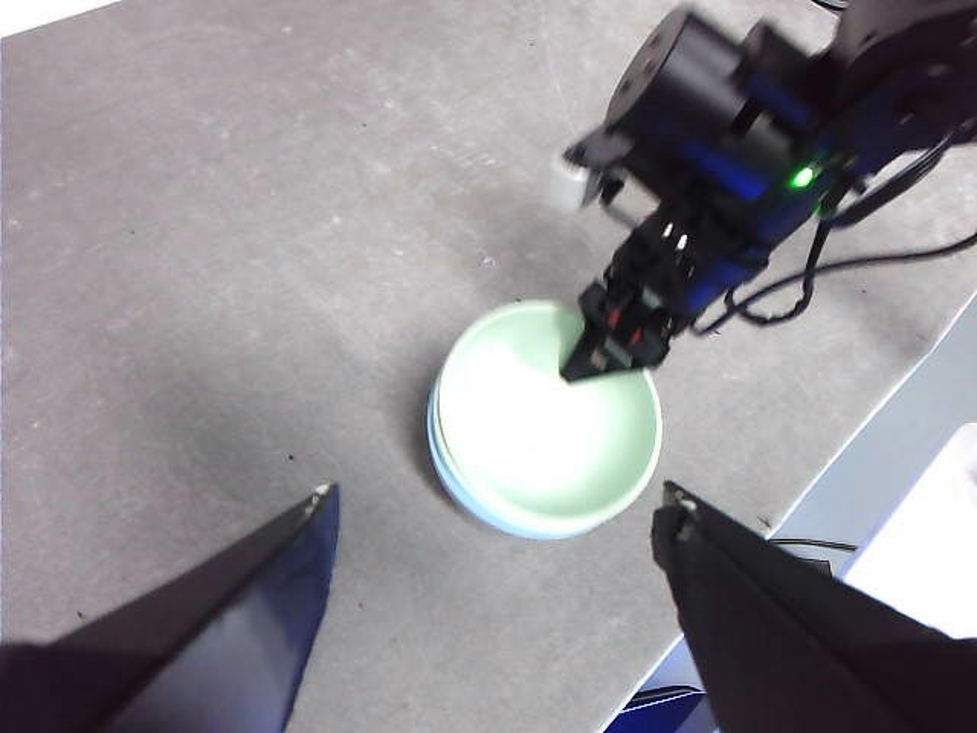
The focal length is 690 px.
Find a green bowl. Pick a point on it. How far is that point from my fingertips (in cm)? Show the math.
Where the fingertips would meet: pixel (499, 507), depth ≈ 13.3 cm
Green bowl: pixel (551, 457), depth ≈ 44.1 cm
Forward = object depth − fingertip depth = 44.1 − 13.3 = 30.8 cm
Right of the fingertips ≈ 3.3 cm
Down from the fingertips ≈ 3.1 cm
Total distance = √(forward² + right² + down²) = √(30.8² + 3.3² + 3.1²) = 31.1 cm
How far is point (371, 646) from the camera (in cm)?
41.1
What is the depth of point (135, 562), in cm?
41.9
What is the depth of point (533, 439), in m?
0.446
